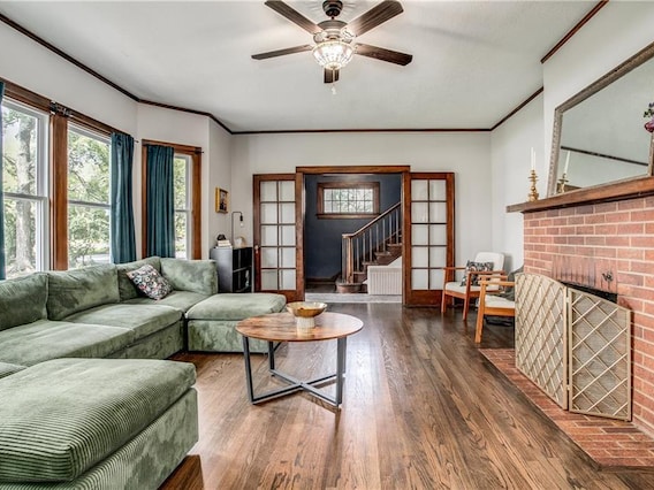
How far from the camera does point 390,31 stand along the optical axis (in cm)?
282

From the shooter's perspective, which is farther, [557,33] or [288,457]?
[557,33]

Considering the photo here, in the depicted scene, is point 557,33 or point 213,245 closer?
point 557,33

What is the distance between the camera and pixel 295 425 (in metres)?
2.12

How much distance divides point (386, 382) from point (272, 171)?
157 inches

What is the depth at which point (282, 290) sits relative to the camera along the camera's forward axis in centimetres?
593

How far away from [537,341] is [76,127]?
174 inches

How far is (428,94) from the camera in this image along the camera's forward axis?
13.6 ft

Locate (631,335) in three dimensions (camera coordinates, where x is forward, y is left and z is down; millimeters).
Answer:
(2001, -1707, 507)

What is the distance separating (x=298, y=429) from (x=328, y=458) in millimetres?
315

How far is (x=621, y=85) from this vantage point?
2.26 metres

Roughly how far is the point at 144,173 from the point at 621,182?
4.57 meters

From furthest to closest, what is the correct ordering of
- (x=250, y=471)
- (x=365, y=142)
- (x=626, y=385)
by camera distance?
(x=365, y=142), (x=626, y=385), (x=250, y=471)

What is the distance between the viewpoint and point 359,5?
2505mm

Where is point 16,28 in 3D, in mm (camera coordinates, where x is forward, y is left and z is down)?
(2930, 2369, -1661)

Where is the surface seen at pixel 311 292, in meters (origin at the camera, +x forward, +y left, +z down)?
(7.16, 0.29, 0.92)

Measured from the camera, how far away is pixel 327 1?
2.41 meters

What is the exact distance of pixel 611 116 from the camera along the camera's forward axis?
2348mm

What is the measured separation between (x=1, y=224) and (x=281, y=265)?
361 centimetres

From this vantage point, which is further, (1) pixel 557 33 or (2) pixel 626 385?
(1) pixel 557 33

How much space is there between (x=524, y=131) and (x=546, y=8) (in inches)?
82.0

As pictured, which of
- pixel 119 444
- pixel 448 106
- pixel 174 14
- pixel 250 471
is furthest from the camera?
pixel 448 106

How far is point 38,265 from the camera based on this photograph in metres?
3.29
